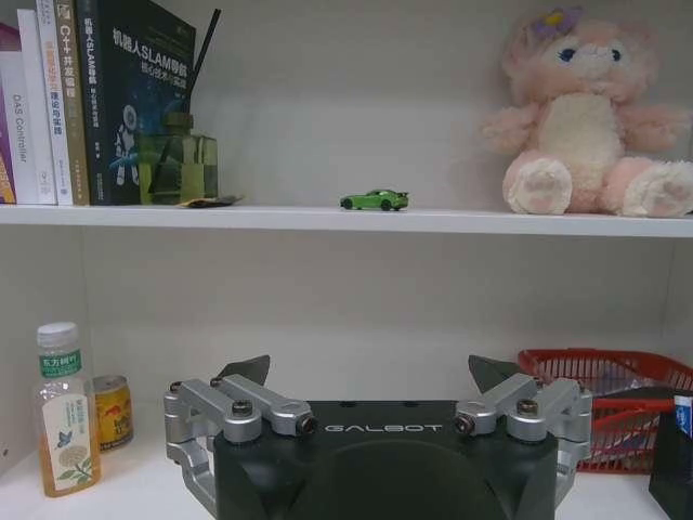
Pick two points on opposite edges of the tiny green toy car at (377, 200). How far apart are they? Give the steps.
Real size ≈ 8.3 cm
Edge pixels: (339, 200), (408, 200)
Size in the image = 408 - 339 = 69 px
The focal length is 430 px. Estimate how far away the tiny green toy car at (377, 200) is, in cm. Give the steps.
Distance from the camera = focal length · real size / size in the image = 430 · 8.3 / 69 = 51.7 cm
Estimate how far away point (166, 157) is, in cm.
54.8
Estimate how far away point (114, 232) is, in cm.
69.2
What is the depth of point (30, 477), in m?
0.548
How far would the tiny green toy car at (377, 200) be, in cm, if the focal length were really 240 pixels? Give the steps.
Distance from the camera = focal length · real size / size in the image = 240 · 8.3 / 69 = 28.9 cm
